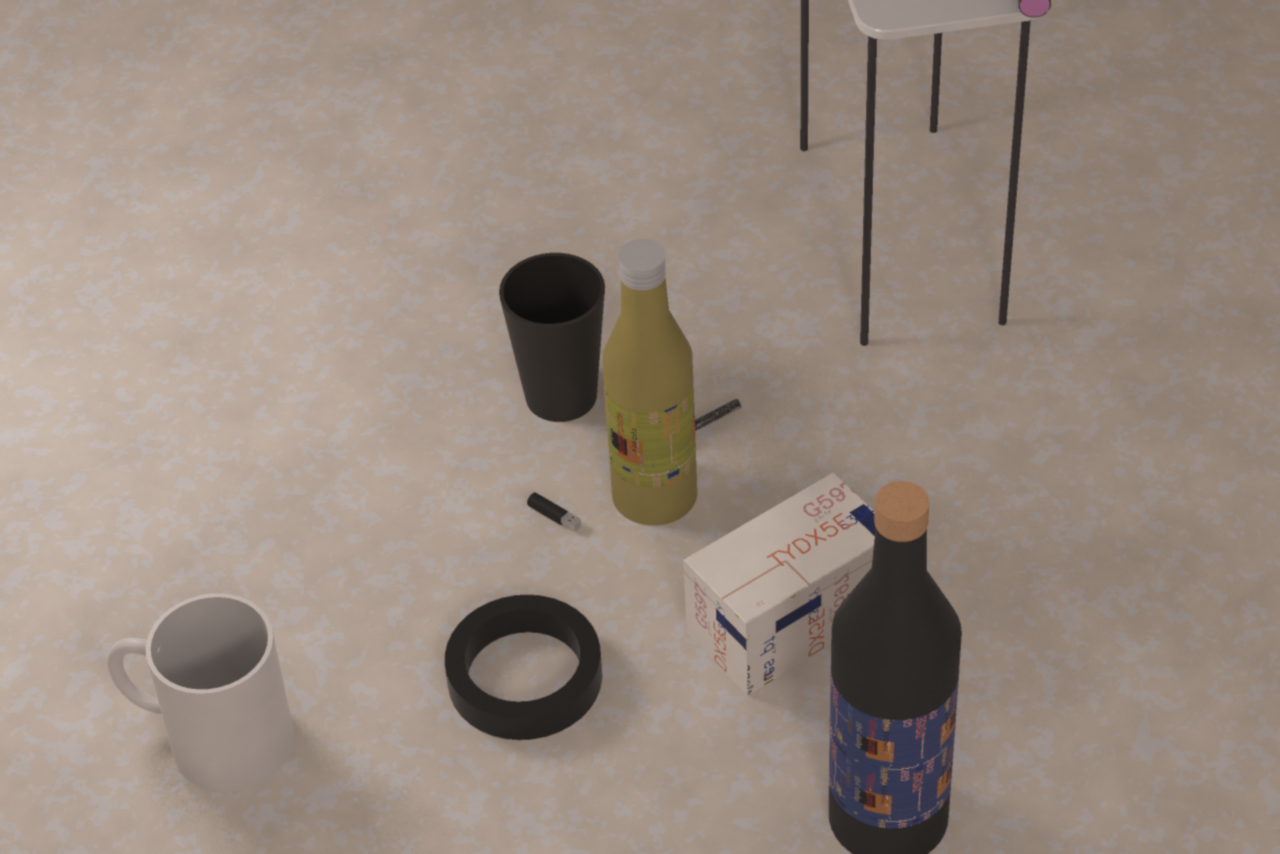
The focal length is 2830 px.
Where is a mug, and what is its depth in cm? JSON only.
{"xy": [220, 720], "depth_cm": 176.6}
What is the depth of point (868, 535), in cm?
184.6
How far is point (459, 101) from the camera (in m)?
2.273
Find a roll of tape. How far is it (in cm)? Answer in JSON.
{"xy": [531, 712], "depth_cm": 182.5}
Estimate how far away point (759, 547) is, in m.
1.842
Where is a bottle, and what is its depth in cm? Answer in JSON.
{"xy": [649, 396], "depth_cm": 186.4}
